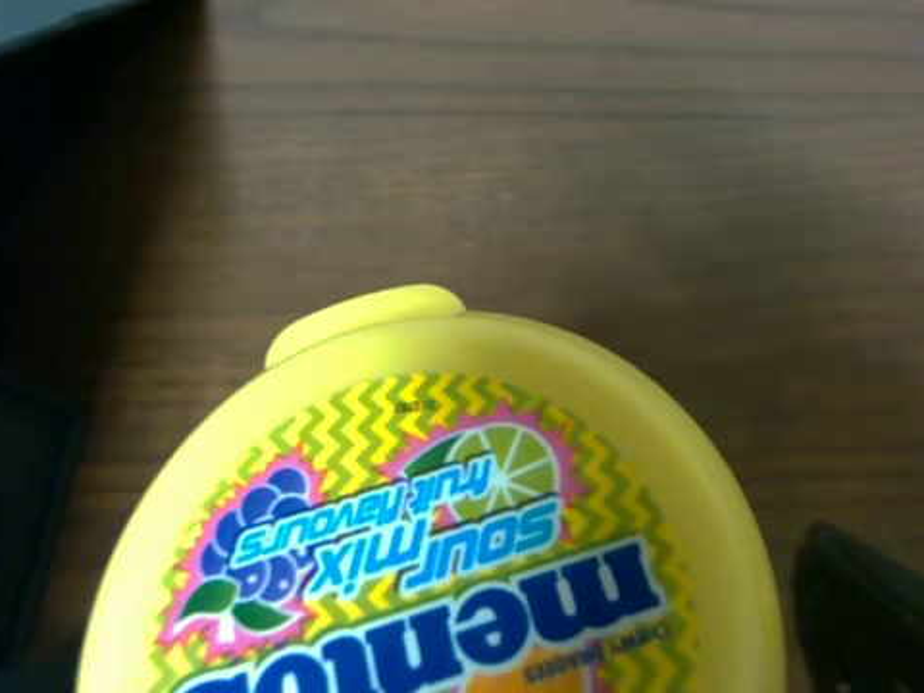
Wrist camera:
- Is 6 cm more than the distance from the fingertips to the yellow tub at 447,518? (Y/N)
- Y
